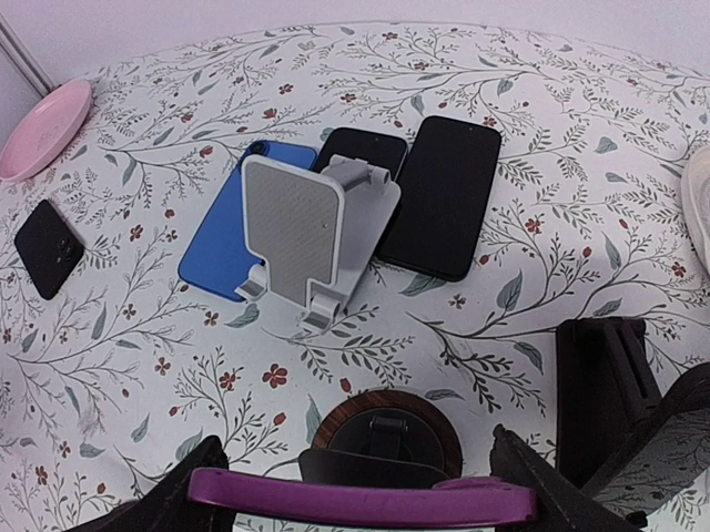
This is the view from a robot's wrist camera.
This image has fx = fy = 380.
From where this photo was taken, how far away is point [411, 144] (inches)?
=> Somewhere near 12.4 in.
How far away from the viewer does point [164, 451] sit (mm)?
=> Maybe 225 mm.
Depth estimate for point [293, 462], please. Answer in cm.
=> 21.6 cm or so.
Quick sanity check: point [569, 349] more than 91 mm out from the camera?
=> yes
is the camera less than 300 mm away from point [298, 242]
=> yes
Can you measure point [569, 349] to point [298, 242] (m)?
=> Just about 0.186 m.
